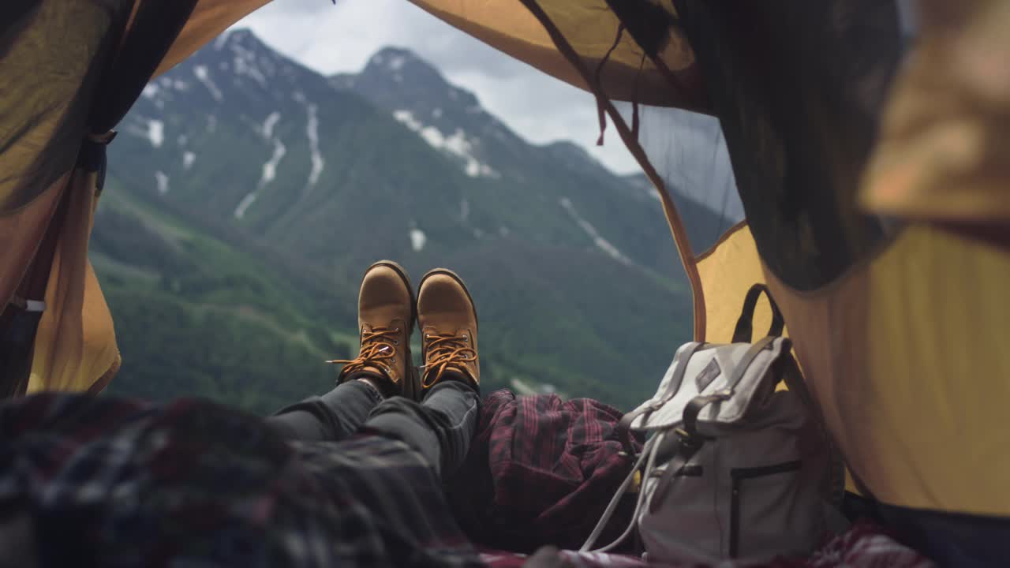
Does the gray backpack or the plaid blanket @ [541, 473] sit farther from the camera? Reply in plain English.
As for the gray backpack and the plaid blanket @ [541, 473], the farther away is the plaid blanket.

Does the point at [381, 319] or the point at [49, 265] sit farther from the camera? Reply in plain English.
As for the point at [381, 319] and the point at [49, 265], the farther away is the point at [381, 319].

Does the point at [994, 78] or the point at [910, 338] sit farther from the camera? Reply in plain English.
As for the point at [994, 78] and the point at [910, 338], the farther away is the point at [910, 338].

